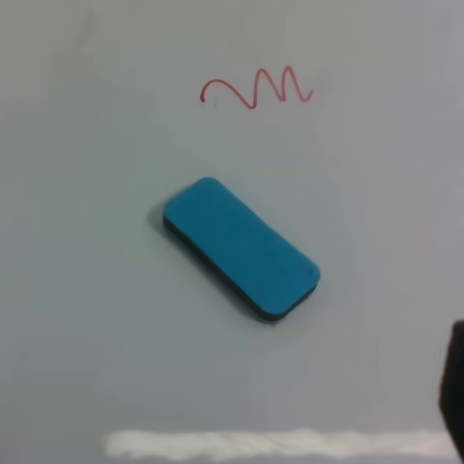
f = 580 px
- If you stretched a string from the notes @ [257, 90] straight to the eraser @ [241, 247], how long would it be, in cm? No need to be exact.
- about 16 centimetres
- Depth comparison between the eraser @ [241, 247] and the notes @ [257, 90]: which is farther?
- the notes
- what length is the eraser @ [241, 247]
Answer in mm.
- about 110 millimetres
